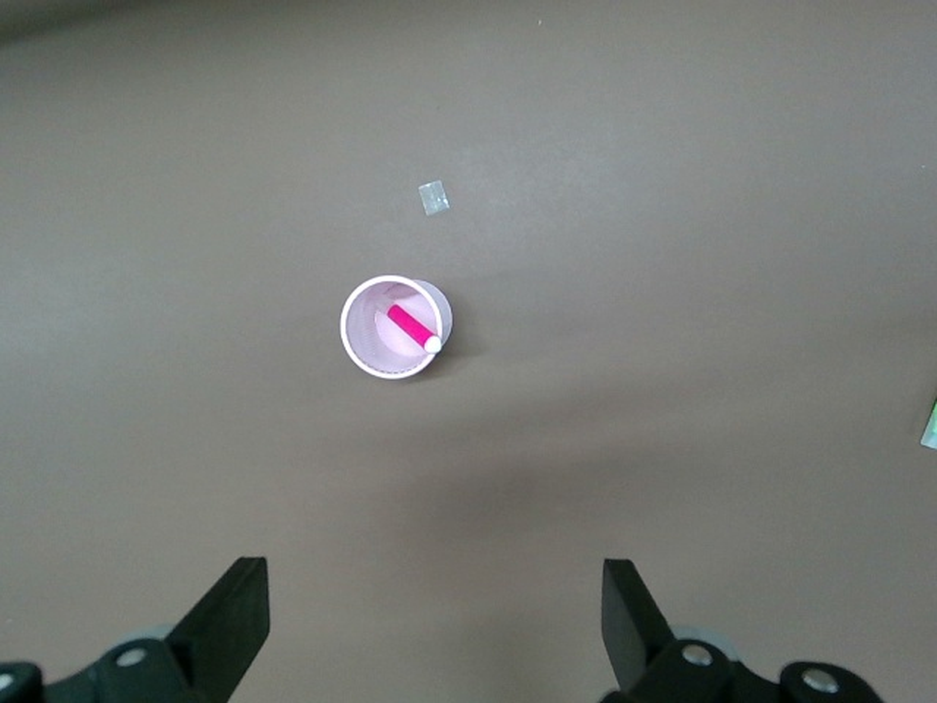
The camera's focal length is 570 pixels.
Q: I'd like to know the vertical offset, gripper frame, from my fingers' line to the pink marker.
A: up: 3 inches
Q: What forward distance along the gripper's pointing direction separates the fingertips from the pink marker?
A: 15 inches
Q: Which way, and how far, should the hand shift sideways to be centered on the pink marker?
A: left: 2 inches
